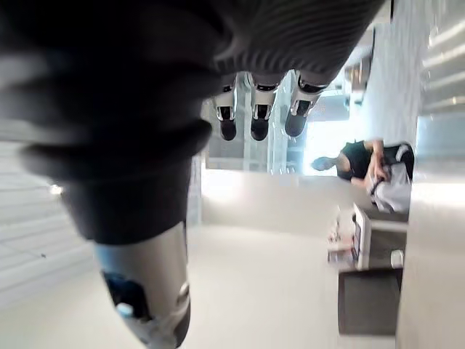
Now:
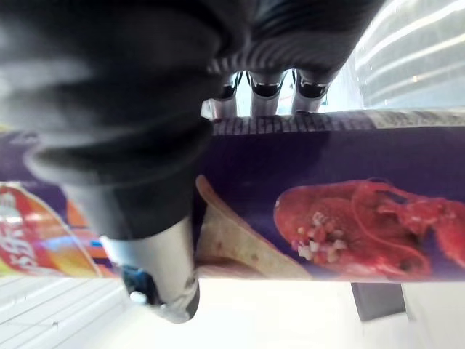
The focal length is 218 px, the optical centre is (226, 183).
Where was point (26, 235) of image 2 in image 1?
out of view
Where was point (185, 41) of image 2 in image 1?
on the gripper
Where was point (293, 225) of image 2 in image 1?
out of view
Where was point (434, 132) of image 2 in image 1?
out of view
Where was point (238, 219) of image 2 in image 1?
out of view
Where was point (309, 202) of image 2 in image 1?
out of view
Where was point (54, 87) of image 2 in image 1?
on the gripper
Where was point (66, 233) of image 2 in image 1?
out of view
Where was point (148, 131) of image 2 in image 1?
on the gripper
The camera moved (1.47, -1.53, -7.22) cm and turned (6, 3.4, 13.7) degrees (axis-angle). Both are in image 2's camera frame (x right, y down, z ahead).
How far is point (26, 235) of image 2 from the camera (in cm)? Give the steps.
In image 1: out of view, so can't triangulate
Estimated depth ~ 8.6 cm
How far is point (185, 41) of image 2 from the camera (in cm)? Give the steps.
In image 1: it moves with the camera, so can't triangulate
Estimated depth ~ 4.5 cm
